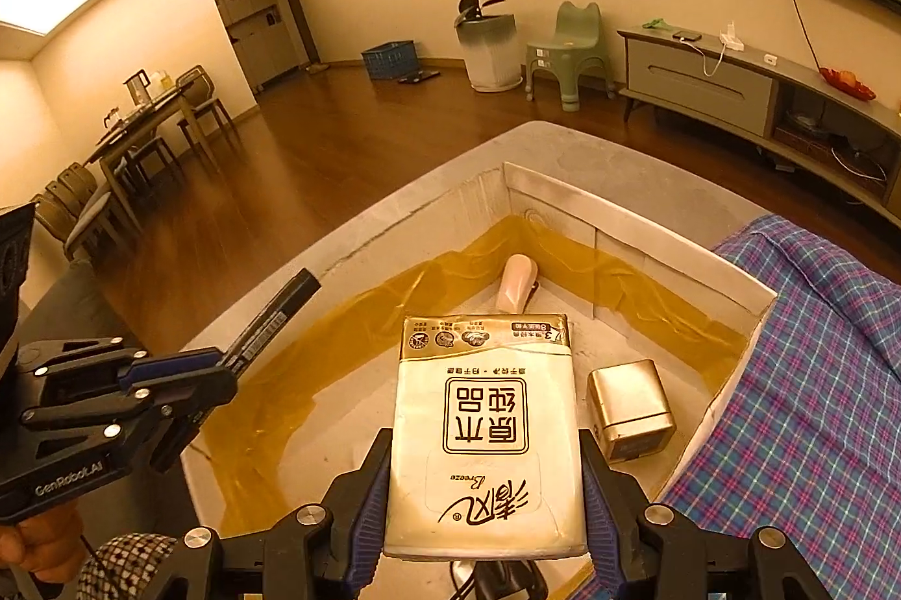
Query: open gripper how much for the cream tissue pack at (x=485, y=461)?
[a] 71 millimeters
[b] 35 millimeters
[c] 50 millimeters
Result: c
